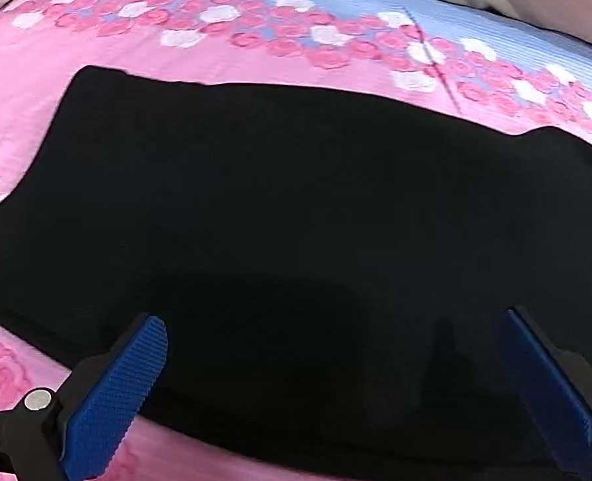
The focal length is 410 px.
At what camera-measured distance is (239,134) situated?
0.21 meters

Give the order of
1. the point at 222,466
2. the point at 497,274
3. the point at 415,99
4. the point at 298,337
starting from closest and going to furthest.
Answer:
1. the point at 222,466
2. the point at 298,337
3. the point at 497,274
4. the point at 415,99

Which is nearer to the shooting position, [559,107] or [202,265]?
[202,265]

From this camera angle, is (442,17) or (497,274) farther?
(442,17)

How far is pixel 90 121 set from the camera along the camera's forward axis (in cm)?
19.4

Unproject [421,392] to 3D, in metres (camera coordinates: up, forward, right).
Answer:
(-0.061, 0.147, 0.048)

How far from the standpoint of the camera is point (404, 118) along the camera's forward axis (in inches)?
8.68

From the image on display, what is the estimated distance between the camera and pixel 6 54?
0.869ft

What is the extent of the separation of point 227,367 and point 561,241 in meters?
0.19

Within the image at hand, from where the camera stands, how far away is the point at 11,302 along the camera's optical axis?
145 millimetres

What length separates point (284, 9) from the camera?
33.5 cm

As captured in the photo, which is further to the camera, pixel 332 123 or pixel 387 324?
pixel 332 123

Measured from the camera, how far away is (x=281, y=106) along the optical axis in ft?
0.75

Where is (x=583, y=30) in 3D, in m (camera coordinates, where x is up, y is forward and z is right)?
(0.233, 0.331, 0.329)

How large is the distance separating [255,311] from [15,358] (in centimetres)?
11.2

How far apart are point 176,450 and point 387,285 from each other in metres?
0.11

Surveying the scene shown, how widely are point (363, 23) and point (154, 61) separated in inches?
7.68

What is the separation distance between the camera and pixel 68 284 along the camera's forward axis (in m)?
0.15

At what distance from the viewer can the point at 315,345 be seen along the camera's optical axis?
15.6cm

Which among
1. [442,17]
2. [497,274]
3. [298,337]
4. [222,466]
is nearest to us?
[222,466]

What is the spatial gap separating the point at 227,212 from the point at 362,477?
12.9cm

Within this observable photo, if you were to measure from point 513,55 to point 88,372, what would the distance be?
1.415 feet

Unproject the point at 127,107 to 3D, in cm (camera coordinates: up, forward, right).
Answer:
(7.2, 20.4, -9.5)
